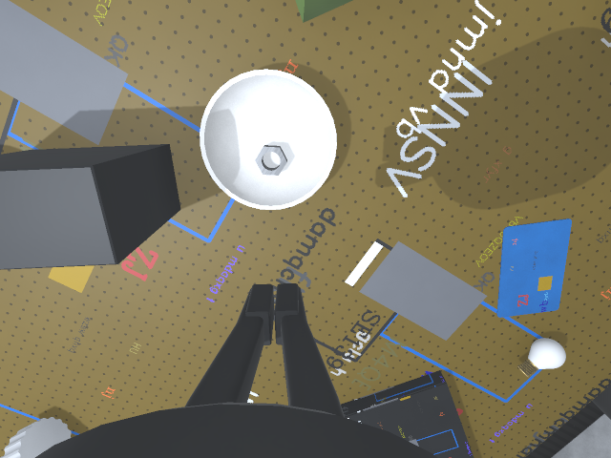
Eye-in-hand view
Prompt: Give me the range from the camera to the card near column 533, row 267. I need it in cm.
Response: 27.8 cm

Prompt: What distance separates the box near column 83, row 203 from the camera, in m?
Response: 0.153 m

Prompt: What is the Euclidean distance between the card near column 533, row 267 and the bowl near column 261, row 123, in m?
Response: 0.250 m

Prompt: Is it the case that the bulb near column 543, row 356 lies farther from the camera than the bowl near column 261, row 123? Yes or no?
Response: Yes

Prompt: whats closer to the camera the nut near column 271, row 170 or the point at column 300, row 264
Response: The nut near column 271, row 170

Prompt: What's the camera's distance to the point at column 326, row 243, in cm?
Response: 26.7 cm

